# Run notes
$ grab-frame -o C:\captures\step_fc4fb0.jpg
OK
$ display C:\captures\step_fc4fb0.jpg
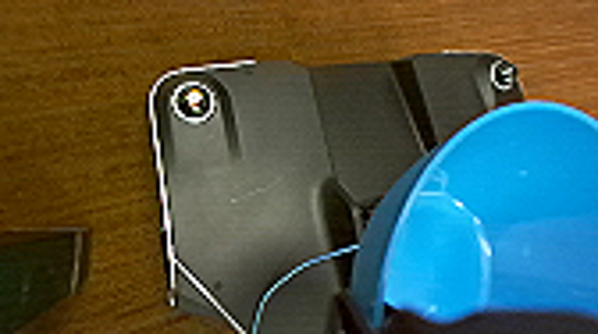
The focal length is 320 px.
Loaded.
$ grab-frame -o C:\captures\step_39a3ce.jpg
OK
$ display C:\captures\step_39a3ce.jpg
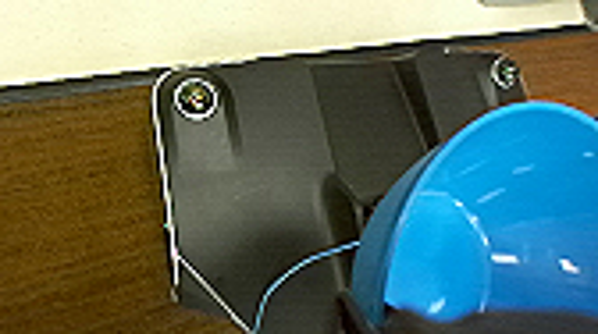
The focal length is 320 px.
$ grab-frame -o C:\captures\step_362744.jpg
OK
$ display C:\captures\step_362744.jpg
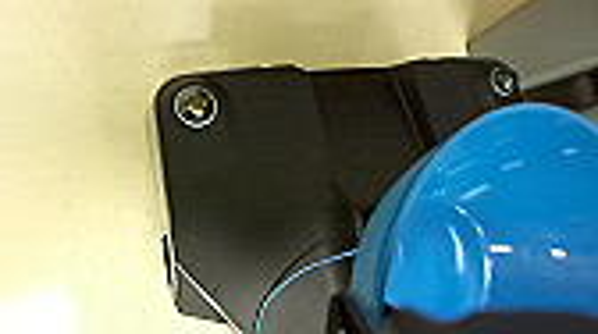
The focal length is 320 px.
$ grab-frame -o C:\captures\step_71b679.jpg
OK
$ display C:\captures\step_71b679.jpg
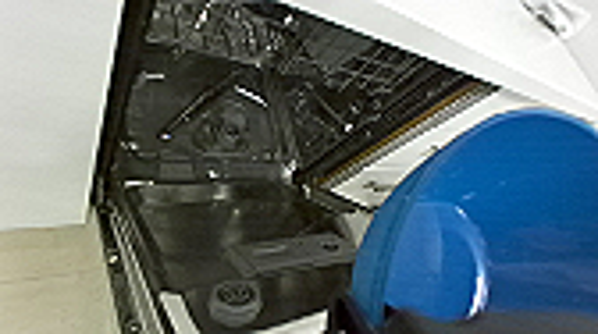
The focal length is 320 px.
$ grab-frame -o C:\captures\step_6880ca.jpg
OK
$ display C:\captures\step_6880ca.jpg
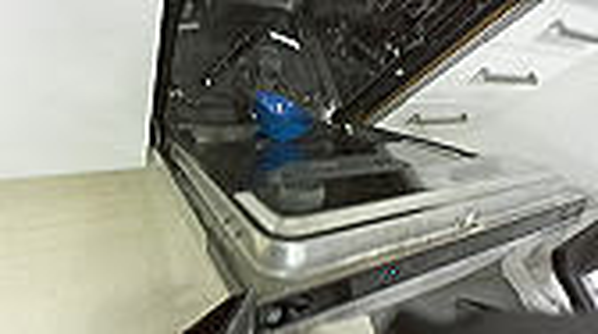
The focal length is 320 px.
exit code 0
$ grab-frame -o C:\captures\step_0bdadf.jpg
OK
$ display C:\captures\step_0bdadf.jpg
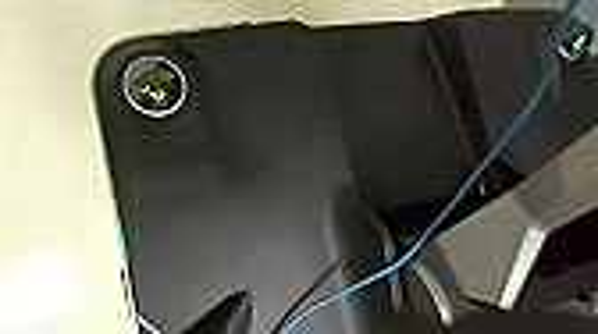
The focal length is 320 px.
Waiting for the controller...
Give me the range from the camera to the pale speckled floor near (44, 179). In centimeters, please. 52.0 centimetres
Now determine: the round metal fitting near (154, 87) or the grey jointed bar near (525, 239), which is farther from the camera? The round metal fitting
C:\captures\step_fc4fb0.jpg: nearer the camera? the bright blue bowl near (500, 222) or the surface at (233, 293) The bright blue bowl near (500, 222)
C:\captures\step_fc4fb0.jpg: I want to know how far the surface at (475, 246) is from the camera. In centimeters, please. 19.2 centimetres
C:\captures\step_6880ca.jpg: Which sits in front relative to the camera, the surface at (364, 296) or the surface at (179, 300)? The surface at (364, 296)
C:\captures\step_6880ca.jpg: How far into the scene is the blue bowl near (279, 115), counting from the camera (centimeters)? 88.9 centimetres
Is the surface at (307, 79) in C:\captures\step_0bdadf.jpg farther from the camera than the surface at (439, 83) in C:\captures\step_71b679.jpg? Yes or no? No
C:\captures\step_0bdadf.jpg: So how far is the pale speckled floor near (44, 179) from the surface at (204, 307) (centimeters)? 41.5 centimetres
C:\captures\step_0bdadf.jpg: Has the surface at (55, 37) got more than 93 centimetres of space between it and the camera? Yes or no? No
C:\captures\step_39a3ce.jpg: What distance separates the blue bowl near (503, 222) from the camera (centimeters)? 19.5 centimetres
